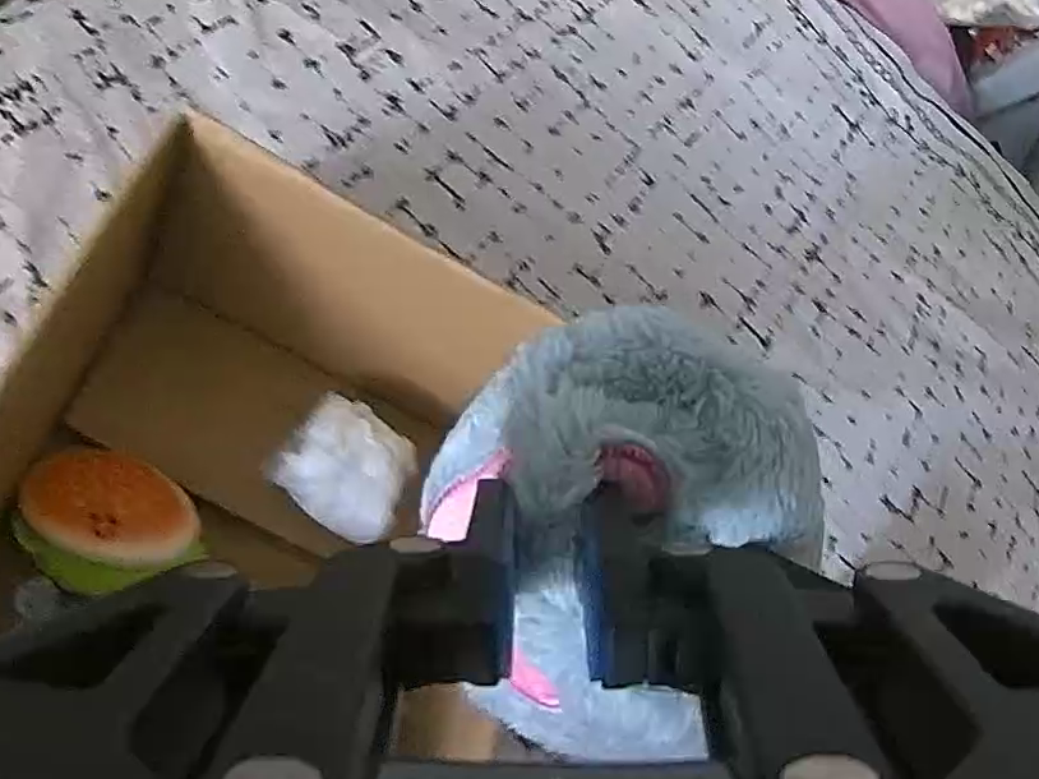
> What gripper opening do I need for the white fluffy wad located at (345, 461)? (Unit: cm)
4.6 centimetres
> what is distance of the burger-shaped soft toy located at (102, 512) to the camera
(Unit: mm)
256 millimetres
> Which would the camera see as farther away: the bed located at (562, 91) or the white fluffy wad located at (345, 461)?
The bed
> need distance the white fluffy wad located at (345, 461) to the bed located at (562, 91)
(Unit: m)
0.277 metres
